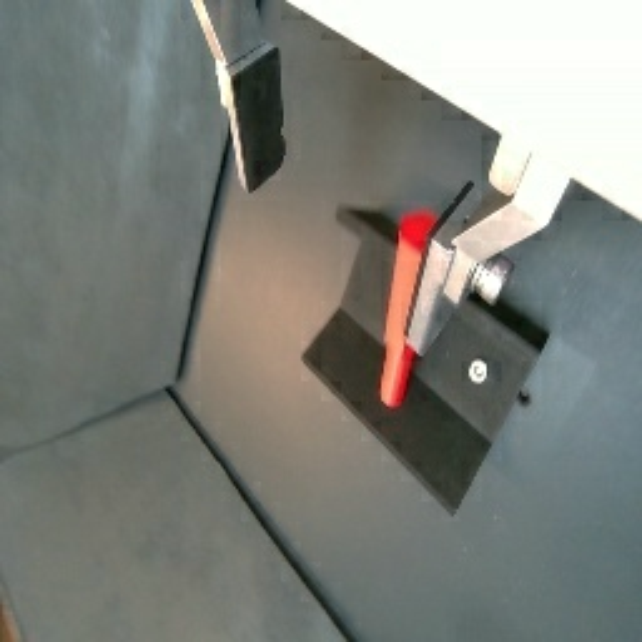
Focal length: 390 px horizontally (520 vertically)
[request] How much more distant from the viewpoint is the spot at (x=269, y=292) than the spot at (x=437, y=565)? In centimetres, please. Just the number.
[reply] 6.4
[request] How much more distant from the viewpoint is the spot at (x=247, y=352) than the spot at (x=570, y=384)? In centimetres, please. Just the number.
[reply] 14.3
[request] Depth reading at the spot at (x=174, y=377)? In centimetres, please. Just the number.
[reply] 41.2
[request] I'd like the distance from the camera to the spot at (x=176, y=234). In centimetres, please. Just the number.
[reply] 35.7
